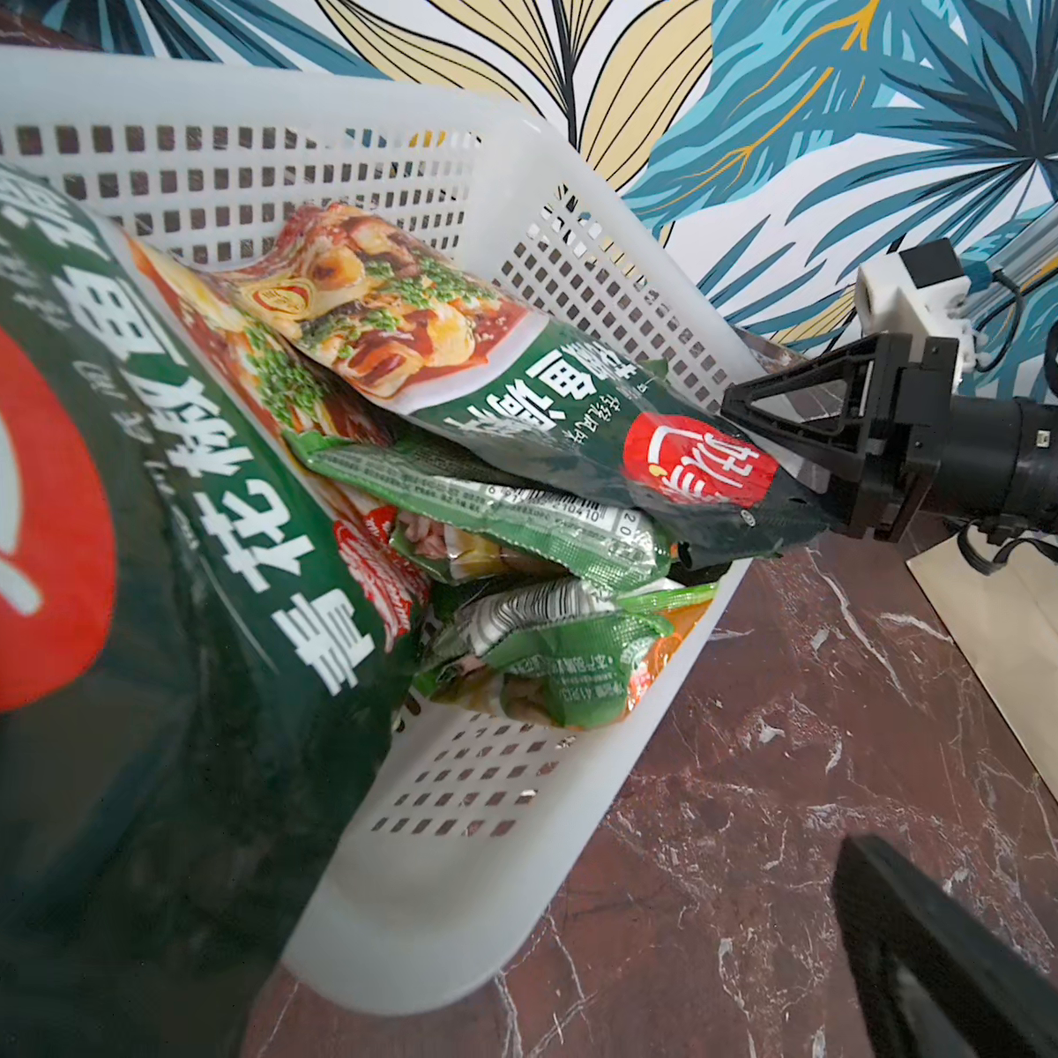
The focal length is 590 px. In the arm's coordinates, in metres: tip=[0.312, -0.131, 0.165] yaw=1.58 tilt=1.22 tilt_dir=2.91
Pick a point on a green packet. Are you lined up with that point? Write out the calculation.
Green packet: pixel (422, 475)
Spot straight below the gripper: (429, 904)
Offset right in the picture ≈ -0.021 m
Offset up in the picture ≈ 0.097 m
Picture right, in the arm's axes = (cos(yaw), sin(yaw)) = (cos(1.58), sin(1.58)) = (-0.009, 1.000)
Picture up, in the arm's axes = (-sin(yaw), cos(yaw)) = (-1.000, -0.009)
Move = offset right * picture right + offset up * picture up = -0.021 * (-0.009, 1.000) + 0.097 * (-1.000, -0.009) = (-0.097, -0.022) m
Goal = tip + move = (0.312, -0.131) + (-0.097, -0.022) = (0.215, -0.153) m
Distance to move = sqrt((-0.097)^2 + (-0.022)^2) = 0.099 m
Lined up (within 0.02 m)? 0.099 >= 0.02, so no
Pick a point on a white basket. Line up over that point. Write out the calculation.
White basket: pixel (193, 148)
Spot straight below the gripper: (429, 904)
Offset right in the picture ≈ -0.121 m
Offset up in the picture ≈ 0.220 m
Picture right, in the arm's axes = (cos(yaw), sin(yaw)) = (cos(1.58), sin(1.58)) = (-0.009, 1.000)
Picture up, in the arm's axes = (-sin(yaw), cos(yaw)) = (-1.000, -0.009)
Move = offset right * picture right + offset up * picture up = -0.121 * (-0.009, 1.000) + 0.220 * (-1.000, -0.009) = (-0.219, -0.123) m
Goal = tip + move = (0.312, -0.131) + (-0.219, -0.123) = (0.093, -0.254) m
Distance to move = sqrt((-0.219)^2 + (-0.123)^2) = 0.251 m
Lined up already (within 0.02 m)? 0.251 >= 0.02, so no
